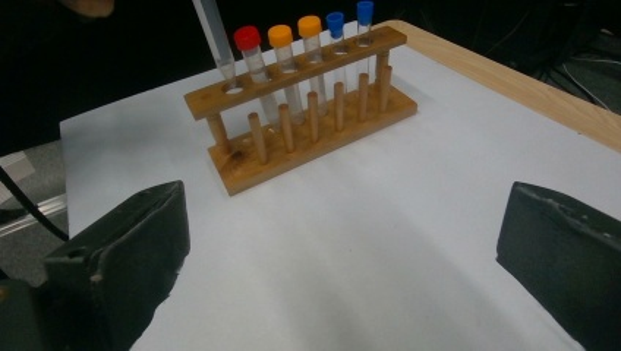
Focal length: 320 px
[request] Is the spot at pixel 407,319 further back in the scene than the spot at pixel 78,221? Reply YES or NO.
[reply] NO
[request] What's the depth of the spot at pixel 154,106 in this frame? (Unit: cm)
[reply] 44.5
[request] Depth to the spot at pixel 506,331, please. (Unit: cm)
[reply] 21.6
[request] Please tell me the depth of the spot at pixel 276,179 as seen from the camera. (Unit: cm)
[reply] 33.1
